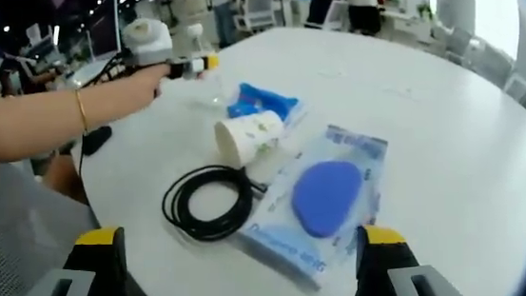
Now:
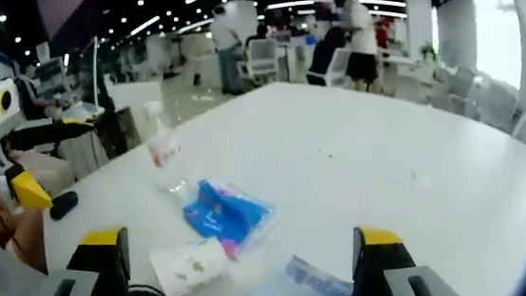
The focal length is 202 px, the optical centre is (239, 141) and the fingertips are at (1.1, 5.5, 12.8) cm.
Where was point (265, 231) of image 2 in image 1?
[300, 115]
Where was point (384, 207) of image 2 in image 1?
[387, 107]
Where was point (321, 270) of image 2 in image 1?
[352, 132]
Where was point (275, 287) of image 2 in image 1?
[321, 147]
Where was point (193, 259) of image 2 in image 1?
[258, 121]
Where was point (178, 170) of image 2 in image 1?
[216, 84]
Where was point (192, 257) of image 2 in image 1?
[256, 120]
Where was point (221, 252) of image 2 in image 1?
[277, 119]
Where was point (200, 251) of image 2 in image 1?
[262, 116]
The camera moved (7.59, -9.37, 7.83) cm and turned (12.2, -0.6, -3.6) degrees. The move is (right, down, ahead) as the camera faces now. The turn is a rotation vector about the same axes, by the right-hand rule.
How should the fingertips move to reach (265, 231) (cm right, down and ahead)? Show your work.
Match in image 1: (300, 115)
Lens distortion: too large to triangulate
Depth by eye: about 27.3 cm
Right of the camera: about 3.8 cm
Down from the camera: about 13.1 cm
From the fingertips = (right, down, depth) - fingertips = (3.8, 13.1, 27.3) - (1.1, 5.5, 12.8) = (2.7, 7.6, 14.5) cm
Is that point where the fingertips would close? no
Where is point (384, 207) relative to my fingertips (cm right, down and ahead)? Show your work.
Match in image 1: (387, 107)
Lens distortion: too large to triangulate
Depth by eye: about 25.4 cm
Right of the camera: about 23.8 cm
Down from the camera: about 10.8 cm
From the fingertips = (right, down, depth) - fingertips = (23.8, 10.8, 25.4) - (1.1, 5.5, 12.8) = (22.7, 5.3, 12.6) cm
Is that point where the fingertips would close? no
